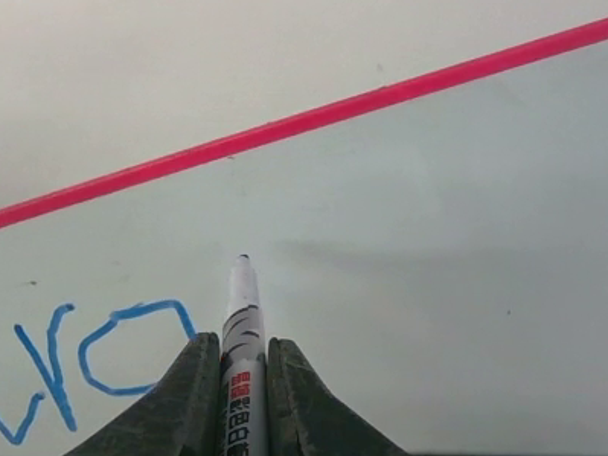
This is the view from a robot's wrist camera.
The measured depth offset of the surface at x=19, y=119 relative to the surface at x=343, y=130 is 0.263 m.
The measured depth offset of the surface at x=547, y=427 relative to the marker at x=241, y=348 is 0.112 m.
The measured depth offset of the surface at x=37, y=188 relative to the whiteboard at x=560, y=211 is 0.232 m.
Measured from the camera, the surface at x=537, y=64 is 0.207 m away.
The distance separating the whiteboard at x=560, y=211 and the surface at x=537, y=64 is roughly 0.047 m.
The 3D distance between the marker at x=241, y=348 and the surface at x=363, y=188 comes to 0.096 m.
